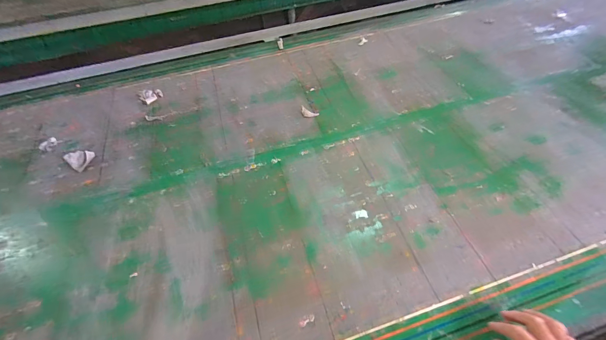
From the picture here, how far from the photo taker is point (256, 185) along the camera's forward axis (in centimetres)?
75.9

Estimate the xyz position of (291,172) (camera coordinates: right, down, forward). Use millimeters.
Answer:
(-30, 6, 778)

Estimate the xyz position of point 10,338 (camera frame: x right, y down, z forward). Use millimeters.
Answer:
(-580, 335, 575)

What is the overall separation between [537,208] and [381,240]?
382 mm

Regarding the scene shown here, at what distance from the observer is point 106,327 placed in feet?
1.879

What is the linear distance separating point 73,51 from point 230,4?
90.1cm

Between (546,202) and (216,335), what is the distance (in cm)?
79.2

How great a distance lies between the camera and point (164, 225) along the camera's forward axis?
0.705 metres

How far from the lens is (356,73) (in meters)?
1.061

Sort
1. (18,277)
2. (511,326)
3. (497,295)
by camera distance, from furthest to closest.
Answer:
(18,277) > (497,295) > (511,326)

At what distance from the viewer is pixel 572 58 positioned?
102.7cm

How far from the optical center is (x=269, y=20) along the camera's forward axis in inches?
69.44

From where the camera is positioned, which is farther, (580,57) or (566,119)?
(580,57)

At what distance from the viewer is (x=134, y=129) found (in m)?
0.925

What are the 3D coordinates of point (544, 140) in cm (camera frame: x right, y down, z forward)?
(66.6, -8.1, 79.9)

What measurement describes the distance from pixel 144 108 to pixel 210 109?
233 millimetres

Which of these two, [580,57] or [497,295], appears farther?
[580,57]

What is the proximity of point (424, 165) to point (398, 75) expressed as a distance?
41.8 cm

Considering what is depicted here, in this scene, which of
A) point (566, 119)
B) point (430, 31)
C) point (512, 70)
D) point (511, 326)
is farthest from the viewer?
point (430, 31)

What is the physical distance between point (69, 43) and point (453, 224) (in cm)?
200.7

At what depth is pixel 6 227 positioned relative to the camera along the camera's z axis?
0.740 meters

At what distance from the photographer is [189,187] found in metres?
0.768

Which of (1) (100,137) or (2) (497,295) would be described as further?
(1) (100,137)
